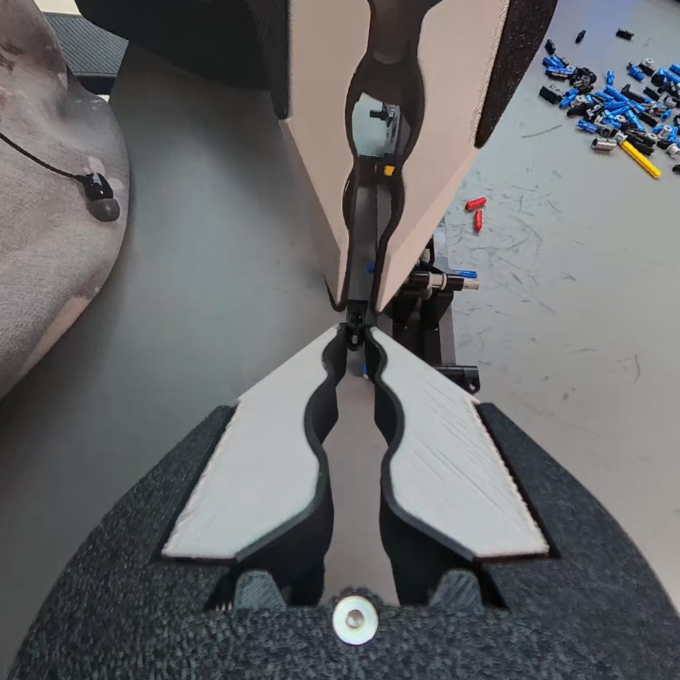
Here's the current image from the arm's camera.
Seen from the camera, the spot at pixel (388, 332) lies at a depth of 8 in.
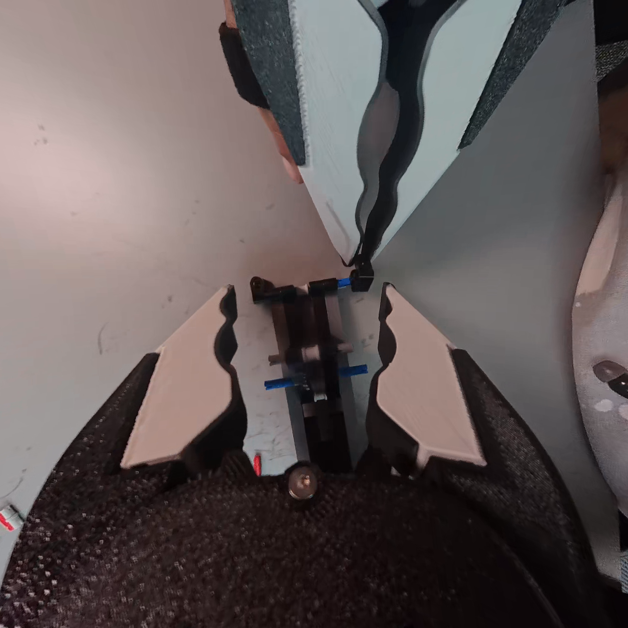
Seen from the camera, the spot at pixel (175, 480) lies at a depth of 2 in.
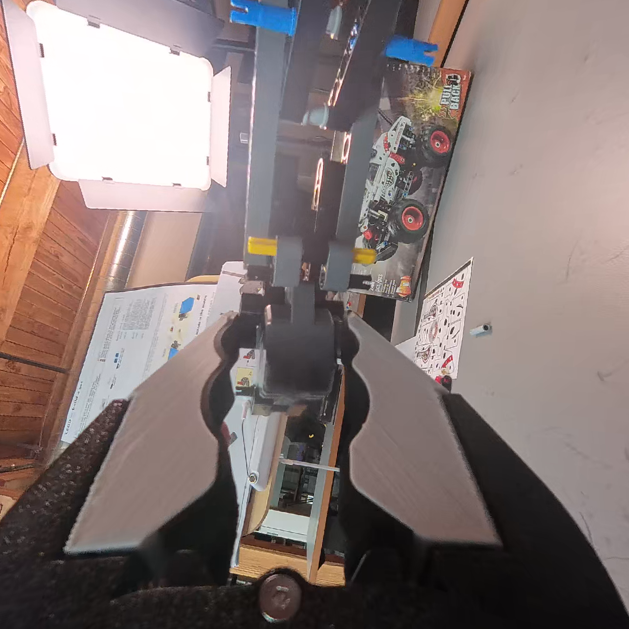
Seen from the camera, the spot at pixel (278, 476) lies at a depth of 131 in.
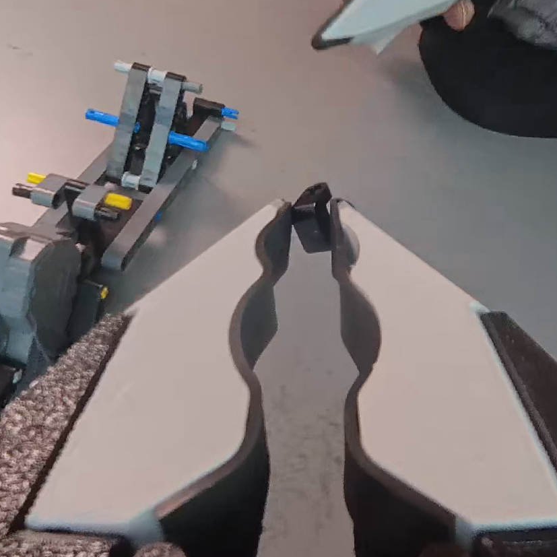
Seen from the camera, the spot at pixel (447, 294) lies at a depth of 4 in.
